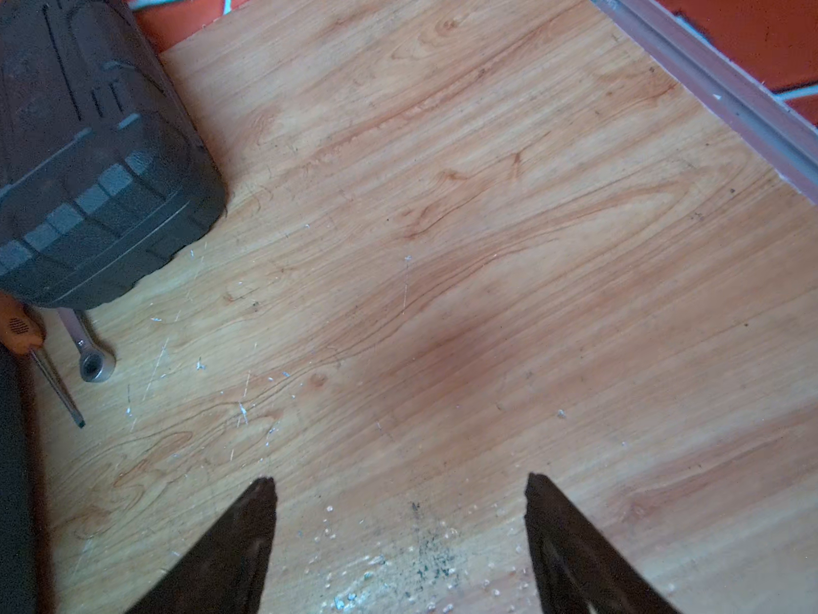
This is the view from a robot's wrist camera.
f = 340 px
Q: Camera view: the small wrench left or right of the gripper?
A: Left, as far as I can tell.
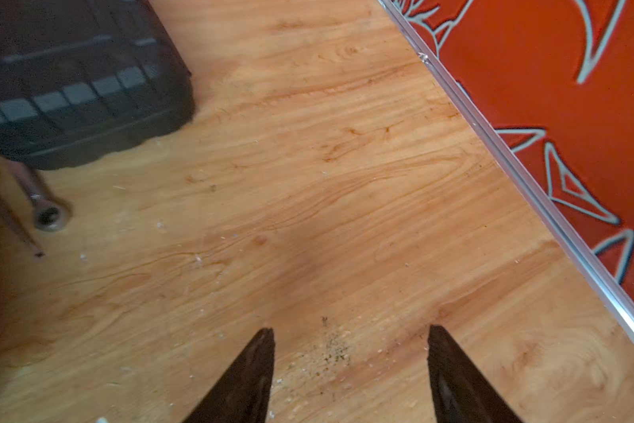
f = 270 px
Q: Camera view: the small wrench near (52, 214) left or right of the gripper?
A: Left, as far as I can tell.
